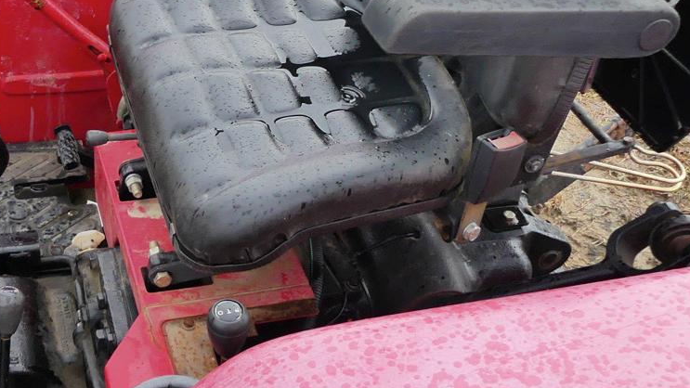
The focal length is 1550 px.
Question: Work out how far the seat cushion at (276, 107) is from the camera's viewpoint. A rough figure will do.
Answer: 1.8m

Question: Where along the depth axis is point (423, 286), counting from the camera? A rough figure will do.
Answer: 1.8m

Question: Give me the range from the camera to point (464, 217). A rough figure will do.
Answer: 1.8m

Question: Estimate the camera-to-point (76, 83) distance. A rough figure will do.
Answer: 2.3m

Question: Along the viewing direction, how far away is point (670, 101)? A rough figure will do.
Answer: 1.9m

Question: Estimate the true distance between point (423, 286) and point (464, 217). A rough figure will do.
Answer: 0.1m

